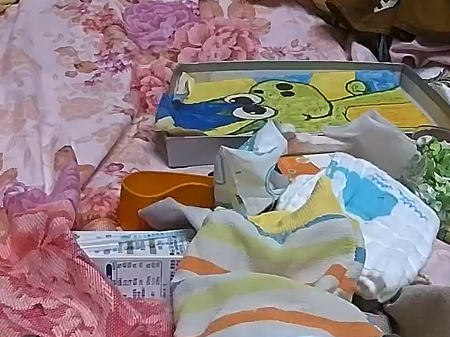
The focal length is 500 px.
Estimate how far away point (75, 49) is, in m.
0.702
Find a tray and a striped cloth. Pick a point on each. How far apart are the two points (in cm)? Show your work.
Tray: pixel (180, 149), depth ≈ 53.6 cm
Striped cloth: pixel (263, 291), depth ≈ 26.9 cm
Difference in the image plane ≈ 13.0 cm
Depth difference = 53.6 − 26.9 = 26.7 cm
Straight-line distance = √(difference in the image plane² + depth difference²) = √(13.0² + 26.7²) = 29.7 cm
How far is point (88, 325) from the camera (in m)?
0.289
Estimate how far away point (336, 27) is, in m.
0.879
